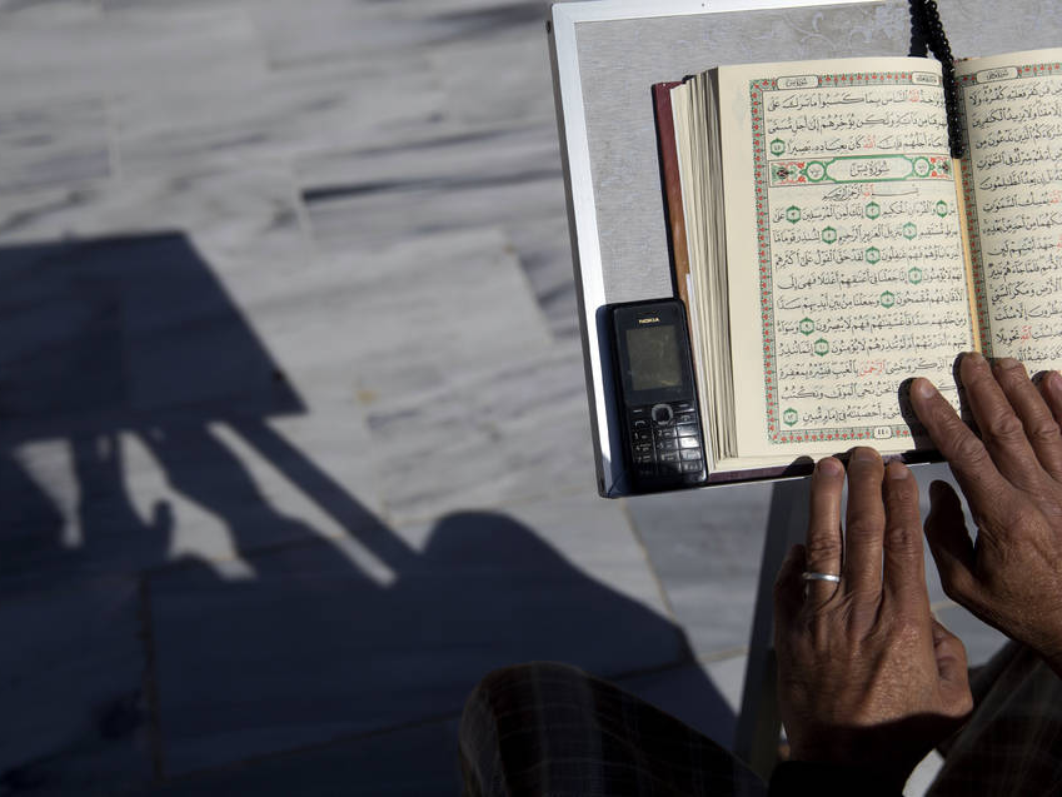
Where along the depth axis is the book page at (x=838, y=250), counting from the camera?
Options: 14 inches | 29 inches | 21 inches
29 inches
Where along the depth axis is the mobile phone, counting from the camera?
Options: 52 inches | 29 inches
29 inches
Does the book page at (x=838, y=250) measure less than 8 inches from side to side?
Options: Yes | No
Yes
Longest visible extent of the mobile phone? Roughly is fine.
4 inches
Measure the book page at (x=838, y=250) for me, longest side.
Options: 16 inches | 3 inches | 9 inches | 5 inches
9 inches
